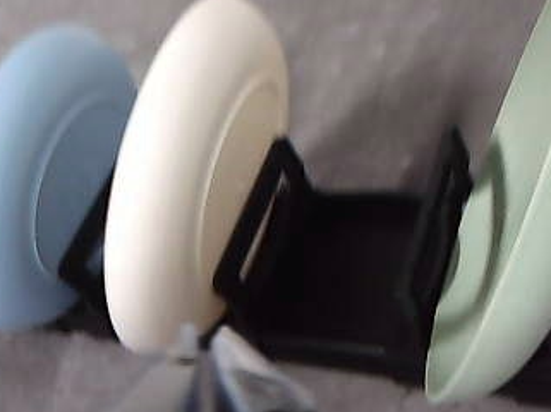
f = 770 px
Looking at the gripper, is the blue plate seen at (43, 129) off to its left or its right?
left
Forward distance along the gripper's axis, fingertips to the blue plate seen at (43, 129) in cm? Just the number.
30.2
